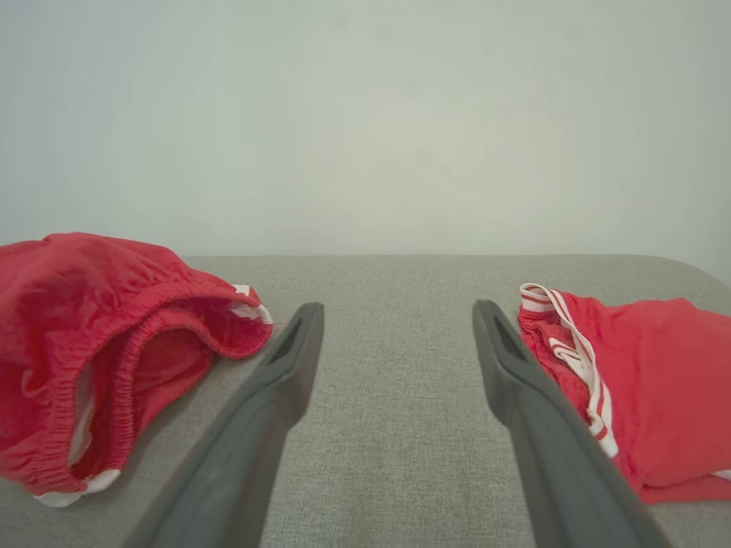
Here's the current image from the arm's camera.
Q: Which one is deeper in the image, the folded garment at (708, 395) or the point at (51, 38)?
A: the point at (51, 38)
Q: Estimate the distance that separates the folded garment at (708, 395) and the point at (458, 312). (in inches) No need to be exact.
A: 7 in
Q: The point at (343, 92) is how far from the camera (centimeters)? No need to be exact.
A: 56 cm
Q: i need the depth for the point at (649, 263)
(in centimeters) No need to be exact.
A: 44 cm
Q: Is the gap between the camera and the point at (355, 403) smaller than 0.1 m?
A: no
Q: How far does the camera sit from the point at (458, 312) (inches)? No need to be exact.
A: 13 in
